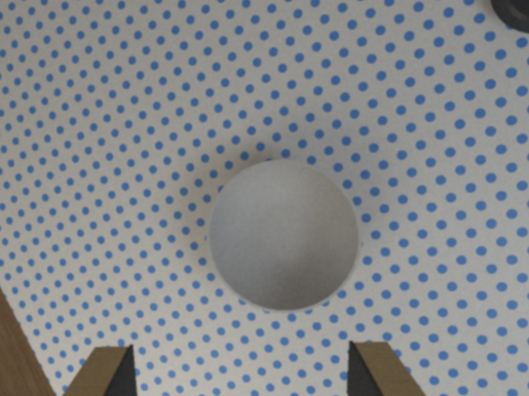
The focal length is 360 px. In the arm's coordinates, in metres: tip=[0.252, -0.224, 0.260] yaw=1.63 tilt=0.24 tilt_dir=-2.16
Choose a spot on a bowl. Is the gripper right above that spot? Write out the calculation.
Bowl: at (284, 236)
Spot straight below the gripper: (291, 236)
Gap right in the picture ≈ -0.008 m
Gap up in the picture ≈ -0.001 m
Picture right, in the arm's axes = (cos(yaw), sin(yaw)) = (cos(1.63), sin(1.63)) = (-0.059, 0.998)
Picture up, in the arm's axes = (-sin(yaw), cos(yaw)) = (-0.998, -0.059)
Move = gap right · picture right + gap up · picture up = -0.008 · (-0.059, 0.998) + (-0.001) · (-0.998, -0.059) = (0.001, -0.008) m
Goal = tip + move = (0.252, -0.224) + (0.001, -0.008) = (0.253, -0.232) m
Distance to move = √(0.001² + (-0.008)²) = 0.008 m
Lined up (within 0.02 m)? 0.008 < 0.02, so yes
